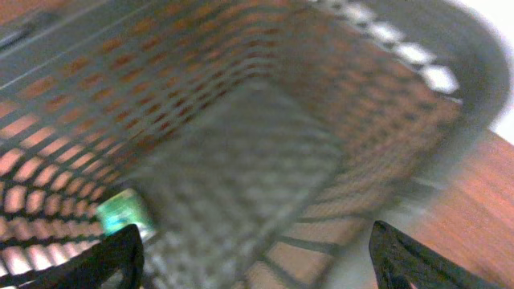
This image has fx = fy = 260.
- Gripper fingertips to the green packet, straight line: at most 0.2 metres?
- no
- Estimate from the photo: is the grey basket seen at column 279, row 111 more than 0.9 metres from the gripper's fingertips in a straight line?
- no
